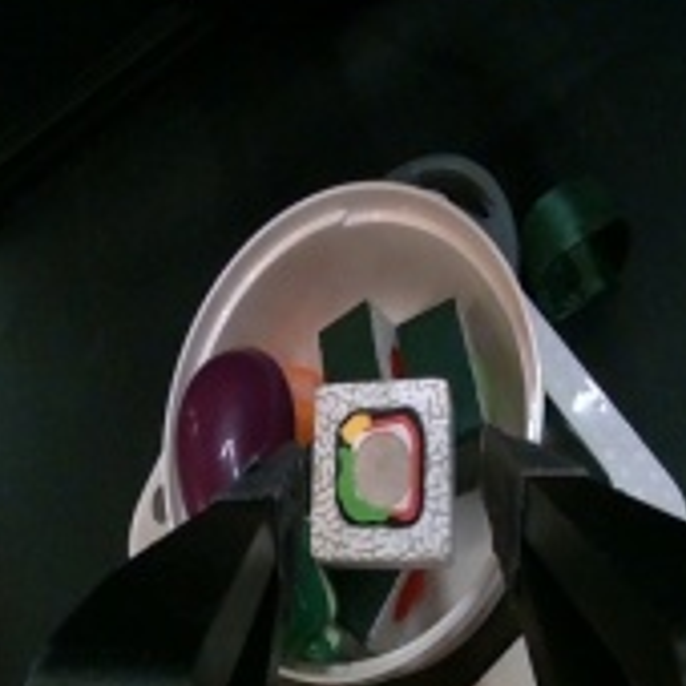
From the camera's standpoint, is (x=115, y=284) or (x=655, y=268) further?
(x=115, y=284)

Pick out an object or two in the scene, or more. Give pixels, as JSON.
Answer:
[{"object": "small silvery-grey metal pot", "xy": [264, 280]}]

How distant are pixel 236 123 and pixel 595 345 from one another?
238 millimetres

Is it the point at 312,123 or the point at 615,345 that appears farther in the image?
the point at 312,123

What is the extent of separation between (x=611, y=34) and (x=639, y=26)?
0.01 meters

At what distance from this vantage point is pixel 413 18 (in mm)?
375

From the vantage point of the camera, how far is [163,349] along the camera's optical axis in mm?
360

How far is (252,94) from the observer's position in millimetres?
401

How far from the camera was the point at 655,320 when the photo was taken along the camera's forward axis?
271 millimetres

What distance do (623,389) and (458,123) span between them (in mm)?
139

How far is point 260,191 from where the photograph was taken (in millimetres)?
372

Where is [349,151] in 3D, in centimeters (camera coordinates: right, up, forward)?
(0.4, 8.0, 35.9)

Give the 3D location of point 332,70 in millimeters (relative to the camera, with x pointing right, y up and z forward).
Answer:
(-6, 121, 384)

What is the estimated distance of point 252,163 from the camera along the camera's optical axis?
1.255 feet

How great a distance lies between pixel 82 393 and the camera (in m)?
0.37

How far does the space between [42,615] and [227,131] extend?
233 millimetres

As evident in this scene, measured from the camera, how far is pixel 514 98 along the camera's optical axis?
332mm
